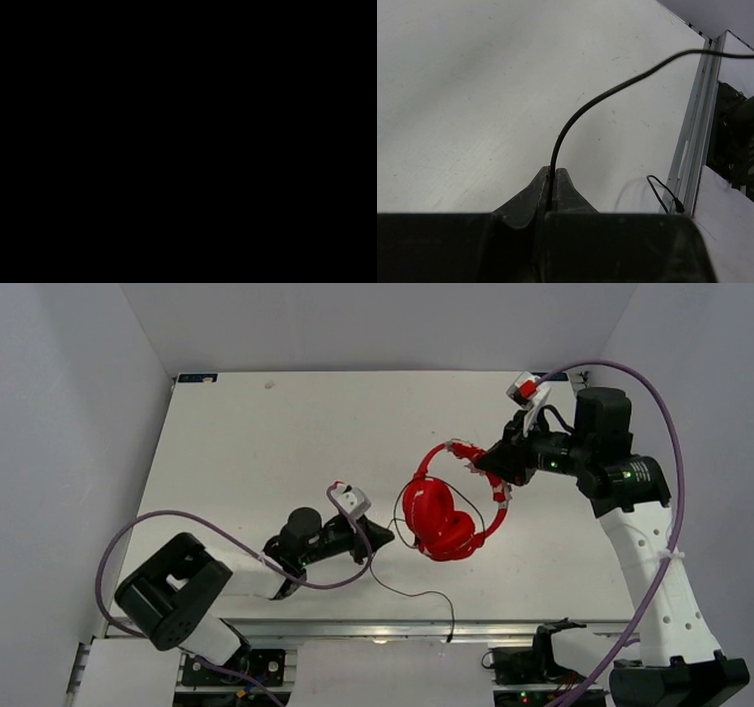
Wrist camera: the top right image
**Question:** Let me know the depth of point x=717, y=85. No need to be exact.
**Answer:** Approx. 462 mm

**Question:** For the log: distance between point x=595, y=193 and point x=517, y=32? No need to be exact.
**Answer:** Approx. 233 mm

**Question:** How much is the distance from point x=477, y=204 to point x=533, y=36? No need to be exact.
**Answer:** Approx. 235 mm

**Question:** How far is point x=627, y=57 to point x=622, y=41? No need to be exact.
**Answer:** Approx. 35 mm

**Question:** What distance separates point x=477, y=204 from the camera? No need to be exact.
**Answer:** Approx. 224 mm

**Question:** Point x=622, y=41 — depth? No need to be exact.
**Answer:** Approx. 412 mm

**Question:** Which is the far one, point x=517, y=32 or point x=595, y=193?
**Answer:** Point x=517, y=32

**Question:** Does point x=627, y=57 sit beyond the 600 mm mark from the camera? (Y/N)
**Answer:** N

